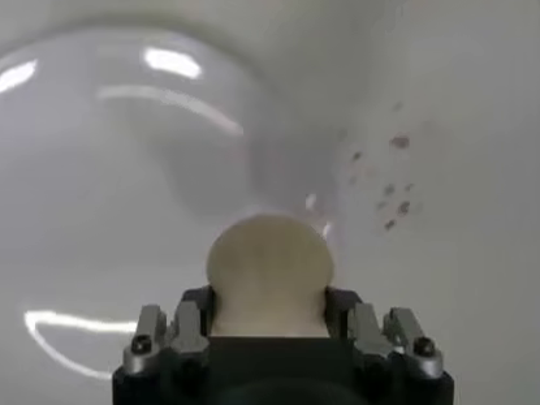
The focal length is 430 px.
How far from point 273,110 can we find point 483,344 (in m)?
0.271

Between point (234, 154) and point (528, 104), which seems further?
point (528, 104)

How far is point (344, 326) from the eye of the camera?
7.63 inches

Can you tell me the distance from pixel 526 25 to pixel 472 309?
0.256 metres

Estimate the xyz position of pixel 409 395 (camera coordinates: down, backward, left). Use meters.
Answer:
(0.063, -0.142, -0.045)

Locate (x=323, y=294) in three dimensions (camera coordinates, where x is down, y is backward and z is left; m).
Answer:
(0.046, -0.213, -0.026)

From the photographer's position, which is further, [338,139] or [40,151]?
[338,139]

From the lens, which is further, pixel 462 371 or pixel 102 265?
pixel 462 371

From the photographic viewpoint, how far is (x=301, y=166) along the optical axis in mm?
348

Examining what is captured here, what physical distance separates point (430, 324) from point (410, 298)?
0.029m

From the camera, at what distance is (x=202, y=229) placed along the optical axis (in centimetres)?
33.6

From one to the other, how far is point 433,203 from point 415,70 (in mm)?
114

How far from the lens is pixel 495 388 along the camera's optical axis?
38.2 centimetres

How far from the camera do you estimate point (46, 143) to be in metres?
0.312

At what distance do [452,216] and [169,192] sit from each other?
0.240 m

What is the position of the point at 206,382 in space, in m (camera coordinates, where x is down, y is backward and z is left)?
(0.059, -0.140, 0.021)

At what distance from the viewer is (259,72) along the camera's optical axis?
0.342 meters

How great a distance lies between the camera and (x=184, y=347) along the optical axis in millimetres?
148

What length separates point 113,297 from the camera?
325mm

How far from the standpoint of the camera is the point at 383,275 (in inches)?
14.29

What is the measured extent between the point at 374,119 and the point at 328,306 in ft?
0.667
